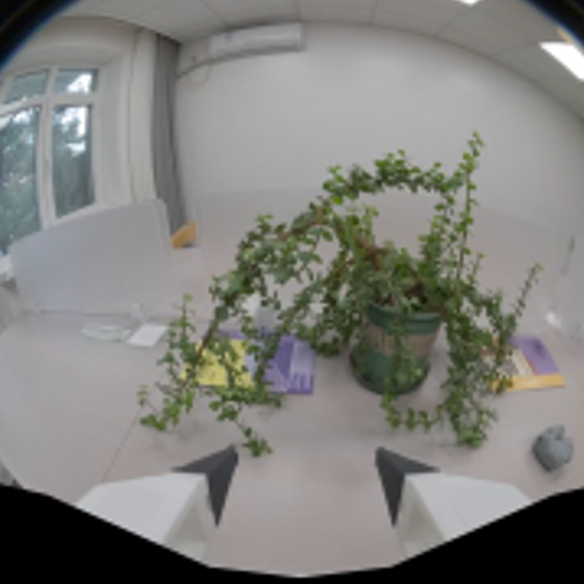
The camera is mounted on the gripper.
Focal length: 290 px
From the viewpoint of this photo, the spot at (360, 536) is 24 cm away.
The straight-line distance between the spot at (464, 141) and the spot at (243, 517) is 239 cm.
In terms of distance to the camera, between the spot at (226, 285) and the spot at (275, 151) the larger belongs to the spot at (275, 151).
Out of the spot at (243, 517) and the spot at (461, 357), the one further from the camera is the spot at (461, 357).
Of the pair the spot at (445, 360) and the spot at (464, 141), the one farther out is the spot at (464, 141).
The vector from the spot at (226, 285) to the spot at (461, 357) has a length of 35 cm.
